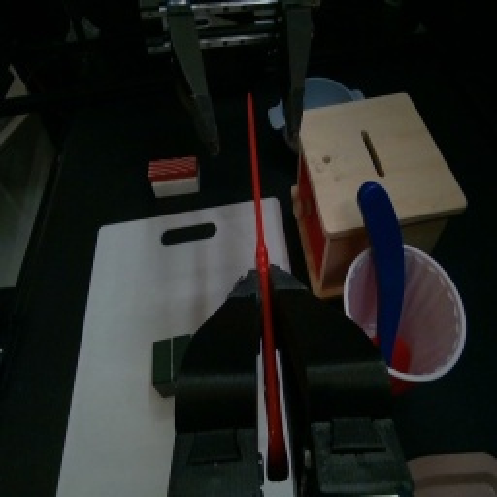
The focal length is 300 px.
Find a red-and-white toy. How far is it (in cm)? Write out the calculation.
Location: (175, 179)
Edges: (148, 180), (198, 174)
Apparent span = sqrt((198 - 148)^2 + (180 - 174)^2) = 50 px
Actual span ≈ 7.7 cm
Distance = focal length * actual span / apparent span = 300 * 7.7 / 50 = 46.2 cm
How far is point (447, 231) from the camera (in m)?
0.43
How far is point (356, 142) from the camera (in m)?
0.35
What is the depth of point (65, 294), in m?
0.41
